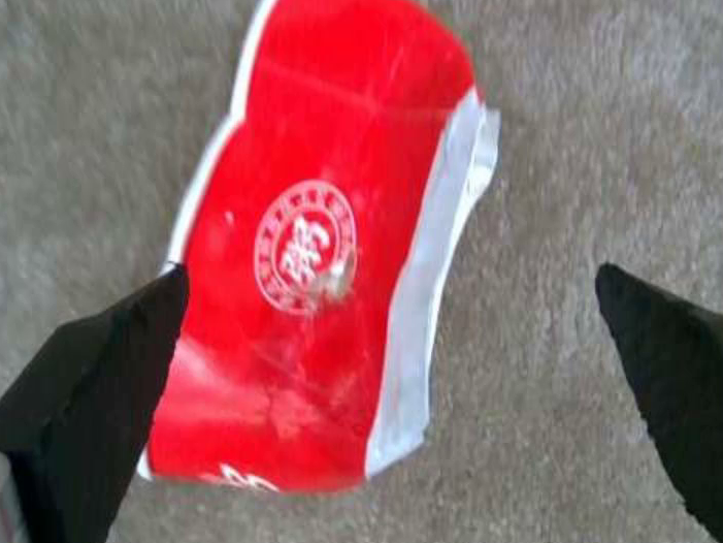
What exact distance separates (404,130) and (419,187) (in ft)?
0.05

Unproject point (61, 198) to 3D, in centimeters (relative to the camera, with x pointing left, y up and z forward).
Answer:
(12.2, 2.2, 20.1)

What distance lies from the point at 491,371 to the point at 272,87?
12.2 cm

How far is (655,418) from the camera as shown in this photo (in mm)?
105

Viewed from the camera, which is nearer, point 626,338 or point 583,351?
point 626,338

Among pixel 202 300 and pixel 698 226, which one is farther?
pixel 698 226

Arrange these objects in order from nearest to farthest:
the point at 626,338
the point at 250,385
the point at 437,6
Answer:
1. the point at 626,338
2. the point at 250,385
3. the point at 437,6

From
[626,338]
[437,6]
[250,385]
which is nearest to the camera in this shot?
[626,338]

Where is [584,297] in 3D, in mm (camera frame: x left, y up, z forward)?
(-96, -9, 217)

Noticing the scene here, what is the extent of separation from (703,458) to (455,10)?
177mm

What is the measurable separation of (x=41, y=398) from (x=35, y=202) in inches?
6.02

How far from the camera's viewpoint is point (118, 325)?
0.09 m

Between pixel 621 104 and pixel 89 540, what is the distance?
238mm

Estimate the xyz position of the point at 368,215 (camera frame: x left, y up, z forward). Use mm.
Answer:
(-2, 14, 173)

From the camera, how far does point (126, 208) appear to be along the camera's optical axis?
0.20 meters

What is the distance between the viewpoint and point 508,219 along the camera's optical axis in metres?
0.22

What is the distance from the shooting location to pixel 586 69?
23.0 cm

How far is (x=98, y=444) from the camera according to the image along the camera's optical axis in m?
0.08

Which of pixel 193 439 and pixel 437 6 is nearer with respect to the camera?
pixel 193 439

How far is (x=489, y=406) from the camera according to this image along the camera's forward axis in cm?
20.8

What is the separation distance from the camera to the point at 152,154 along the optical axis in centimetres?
20.7

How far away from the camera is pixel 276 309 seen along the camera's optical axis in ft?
0.56

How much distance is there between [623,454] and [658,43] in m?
0.14
